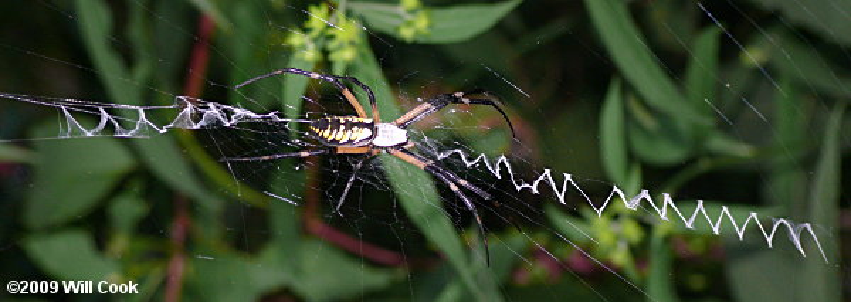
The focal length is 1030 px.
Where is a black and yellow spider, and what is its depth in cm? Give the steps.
Location: (382, 136)
Opposite edges: (237, 88), (490, 196)
Apparent size = √((490 - 237)² + (196 - 88)²) = 275 px
Actual size ≈ 6.0 cm
Depth = focal length · actual size / apparent size = 1030 · 6.0 / 275 = 22.5 cm
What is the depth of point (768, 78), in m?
0.235
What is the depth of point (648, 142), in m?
0.235
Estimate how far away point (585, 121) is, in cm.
24.1
